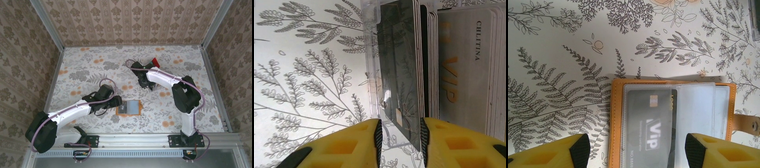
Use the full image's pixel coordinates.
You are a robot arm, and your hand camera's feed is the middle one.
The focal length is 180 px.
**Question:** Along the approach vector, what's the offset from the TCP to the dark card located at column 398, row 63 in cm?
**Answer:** 2.7 centimetres

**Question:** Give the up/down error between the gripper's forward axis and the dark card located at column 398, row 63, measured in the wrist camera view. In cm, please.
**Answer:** Up by 2.3 centimetres

